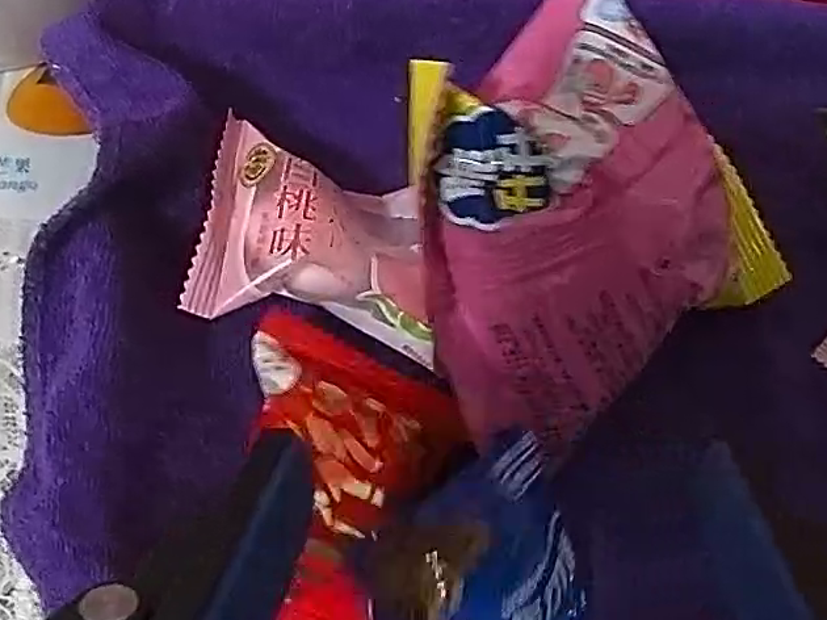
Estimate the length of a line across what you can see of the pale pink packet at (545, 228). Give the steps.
Real size ≈ 7.8 cm
Opposite edges: (437, 342), (678, 90)
Size in pixels = sqrt((678 - 437)^2 + (342 - 90)^2) = 349 px
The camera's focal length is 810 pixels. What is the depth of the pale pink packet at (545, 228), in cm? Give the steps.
Depth = focal length * real size / size in pixels = 810 * 7.8 / 349 = 18.1 cm
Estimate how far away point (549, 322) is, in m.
0.173
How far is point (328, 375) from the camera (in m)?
0.181
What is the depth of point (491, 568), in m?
0.157
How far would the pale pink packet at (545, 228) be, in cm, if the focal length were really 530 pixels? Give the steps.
Depth = focal length * real size / size in pixels = 530 * 7.8 / 349 = 11.8 cm
